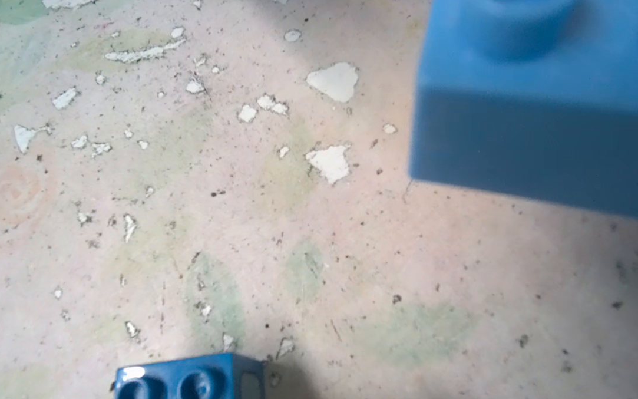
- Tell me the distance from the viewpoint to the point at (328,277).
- 13.2 centimeters
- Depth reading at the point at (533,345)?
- 11.6 centimeters
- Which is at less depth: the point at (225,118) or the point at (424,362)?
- the point at (424,362)
